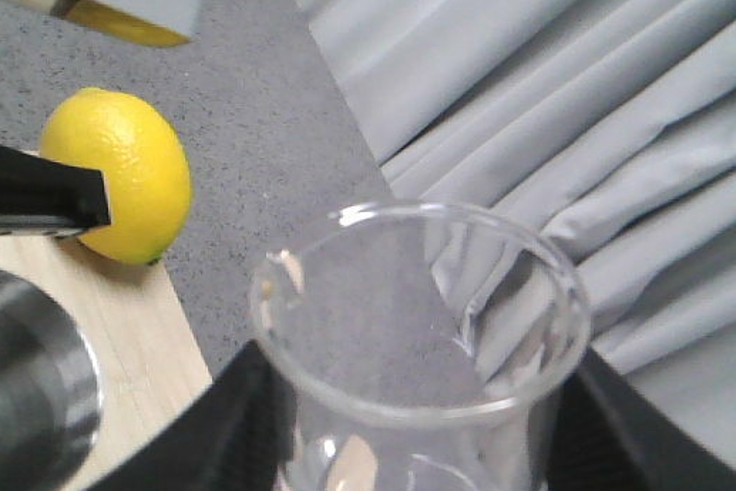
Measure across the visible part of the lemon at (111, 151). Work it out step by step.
Real size ≈ 8.7 cm
Opposite edges: (82, 89), (160, 255)
Apparent size = √((160 - 82)² + (255 - 89)²) = 183 px
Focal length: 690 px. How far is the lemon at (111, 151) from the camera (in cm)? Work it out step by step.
Depth = focal length × real size / apparent size = 690 × 8.7 / 183 = 32.8 cm
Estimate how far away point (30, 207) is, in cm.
19.2
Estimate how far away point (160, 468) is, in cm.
7.7
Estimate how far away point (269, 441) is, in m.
0.101
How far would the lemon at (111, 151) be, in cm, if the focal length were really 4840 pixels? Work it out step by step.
Depth = focal length × real size / apparent size = 4840 × 8.7 / 183 = 230.1 cm
